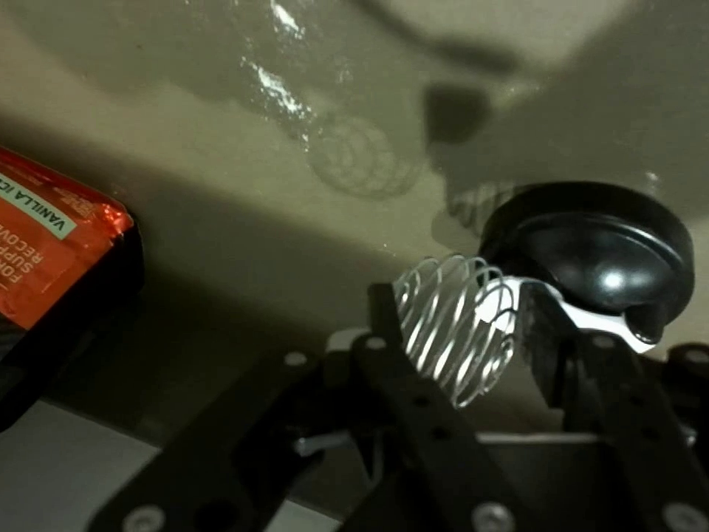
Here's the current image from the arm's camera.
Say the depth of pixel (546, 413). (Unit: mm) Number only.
391
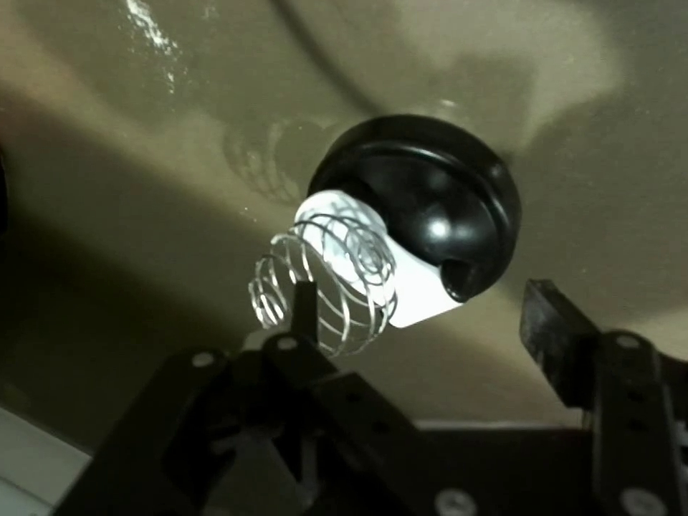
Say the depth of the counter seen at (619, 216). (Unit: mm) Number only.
215
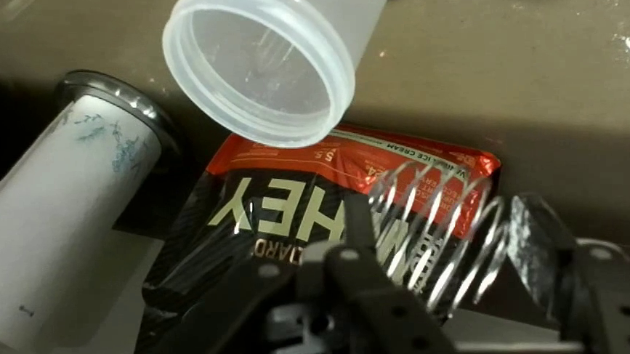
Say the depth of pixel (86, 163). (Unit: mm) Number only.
642
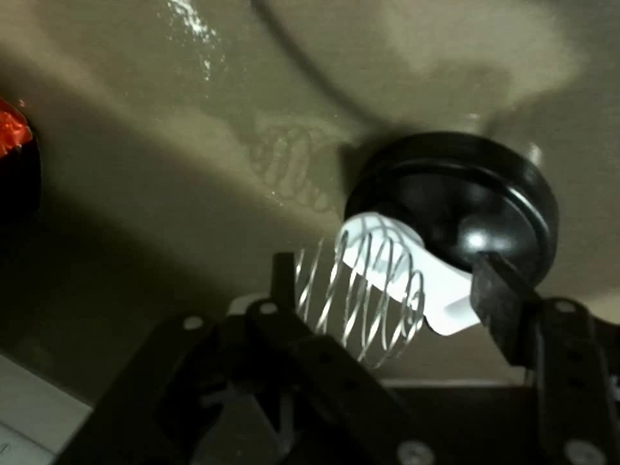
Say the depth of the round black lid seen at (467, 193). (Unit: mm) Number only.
191
